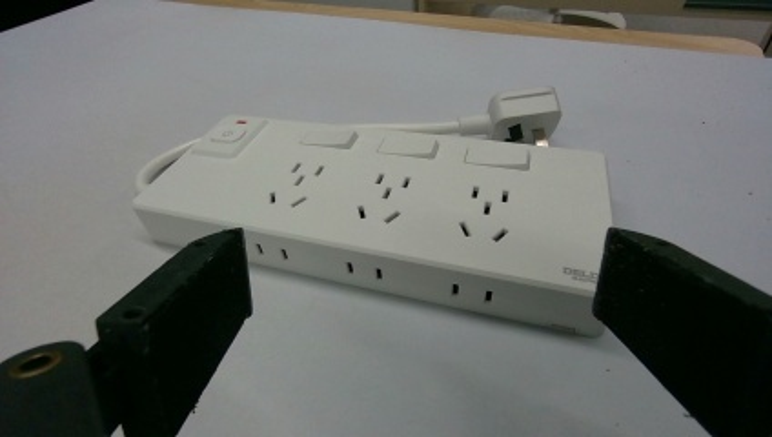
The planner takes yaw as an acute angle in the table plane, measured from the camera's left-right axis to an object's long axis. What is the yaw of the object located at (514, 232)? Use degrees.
17
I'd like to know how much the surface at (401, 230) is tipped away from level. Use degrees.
3
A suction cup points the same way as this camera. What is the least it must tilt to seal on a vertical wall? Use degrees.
44
